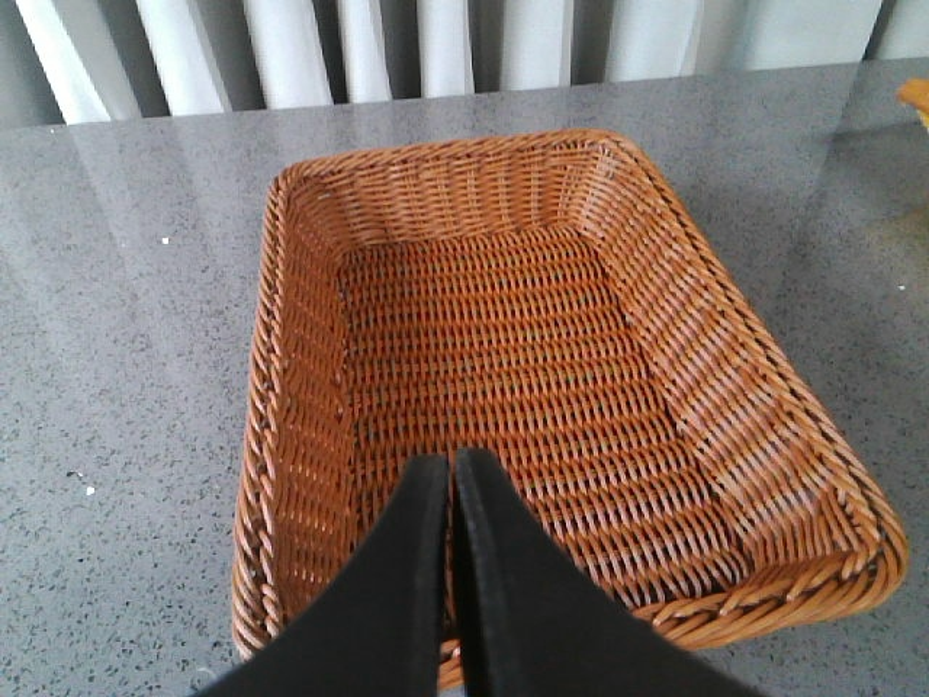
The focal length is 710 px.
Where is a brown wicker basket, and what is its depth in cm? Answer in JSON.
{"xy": [291, 291], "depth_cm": 38.5}
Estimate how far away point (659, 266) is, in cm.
40.9
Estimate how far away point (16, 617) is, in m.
0.31
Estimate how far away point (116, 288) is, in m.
0.47
